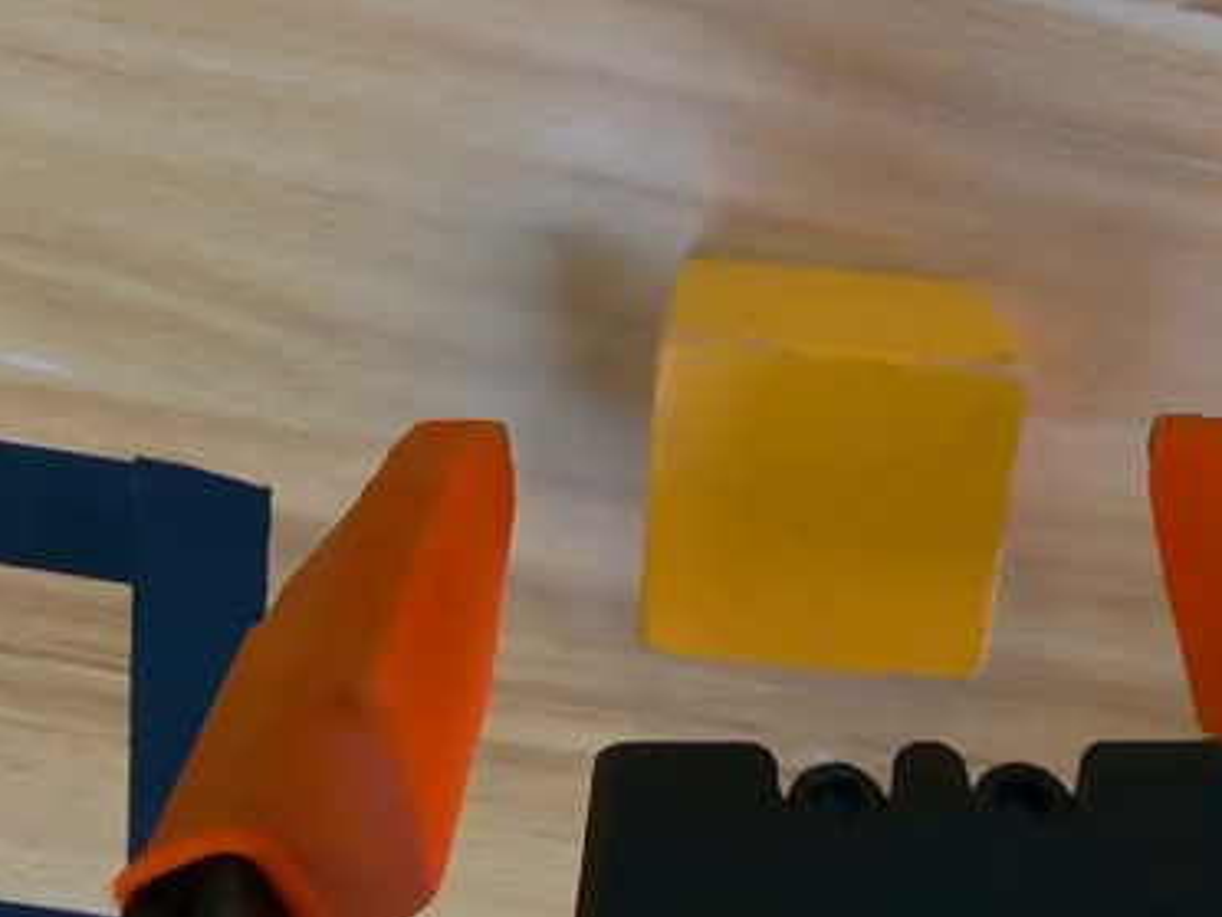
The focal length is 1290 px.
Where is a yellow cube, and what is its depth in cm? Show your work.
Pixel: (836, 422)
Edges: (650, 451), (1009, 487)
Size in the image = √((1009 − 650)² + (487 − 451)²) = 361 px
Real size ≈ 3.9 cm
Depth = focal length × real size ÷ size in the image = 1290 × 3.9 ÷ 361 = 13.9 cm
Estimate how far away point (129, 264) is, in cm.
17.6
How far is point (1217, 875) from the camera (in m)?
0.074
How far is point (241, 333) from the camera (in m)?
0.179
